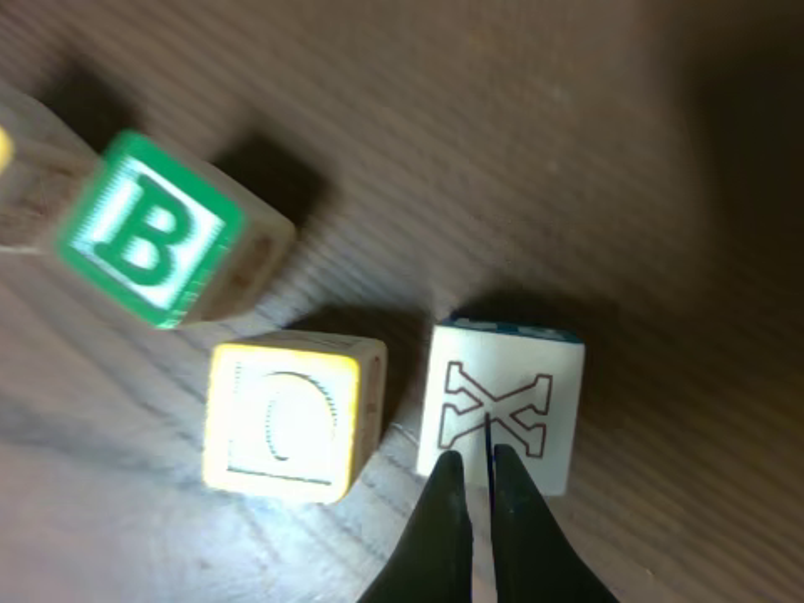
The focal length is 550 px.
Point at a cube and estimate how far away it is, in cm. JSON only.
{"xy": [505, 367], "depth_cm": 10.9}
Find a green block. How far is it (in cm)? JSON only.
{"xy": [151, 231], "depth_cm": 10.7}
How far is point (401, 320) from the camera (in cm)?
13.6
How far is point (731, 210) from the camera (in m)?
0.132
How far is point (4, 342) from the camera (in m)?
0.141
